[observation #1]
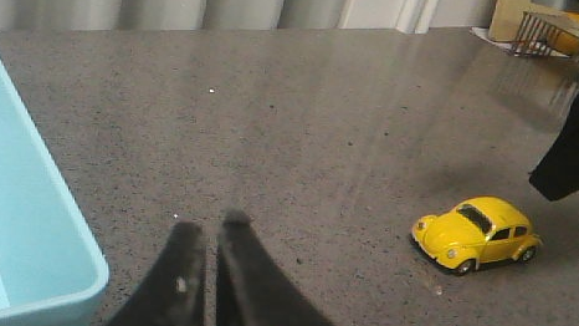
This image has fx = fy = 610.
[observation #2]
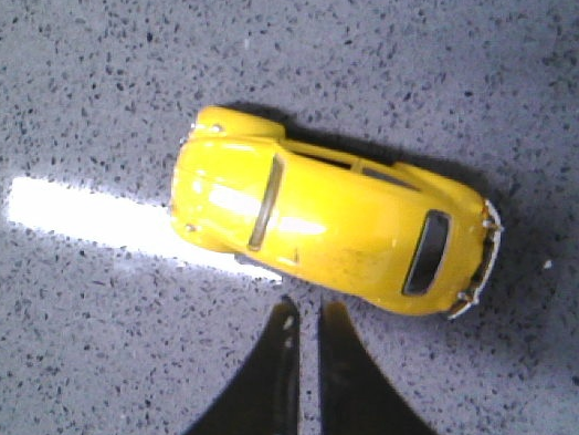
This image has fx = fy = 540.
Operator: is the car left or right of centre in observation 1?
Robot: right
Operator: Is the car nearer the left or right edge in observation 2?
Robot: right
